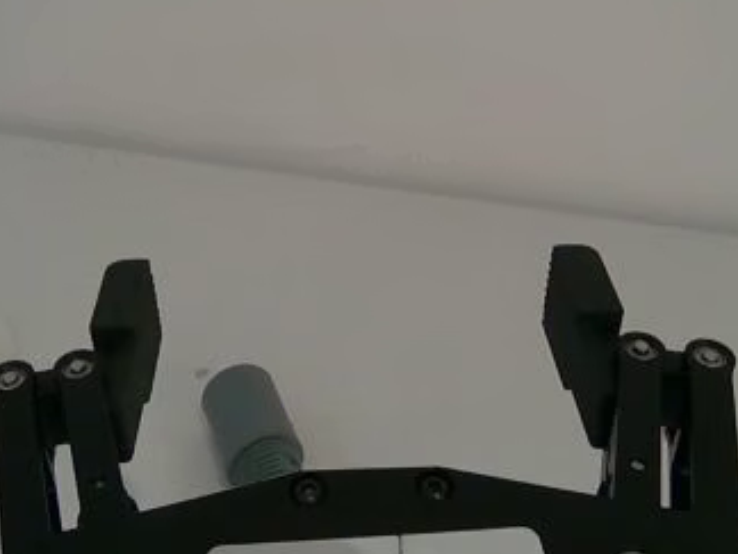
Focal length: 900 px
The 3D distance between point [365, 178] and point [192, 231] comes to 10 cm.
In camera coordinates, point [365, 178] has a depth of 45 cm.
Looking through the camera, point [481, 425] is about 33 cm away.
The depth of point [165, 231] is 40 cm.
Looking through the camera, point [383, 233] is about 41 cm away.
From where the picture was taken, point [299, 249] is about 40 cm away.
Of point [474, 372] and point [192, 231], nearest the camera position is point [474, 372].
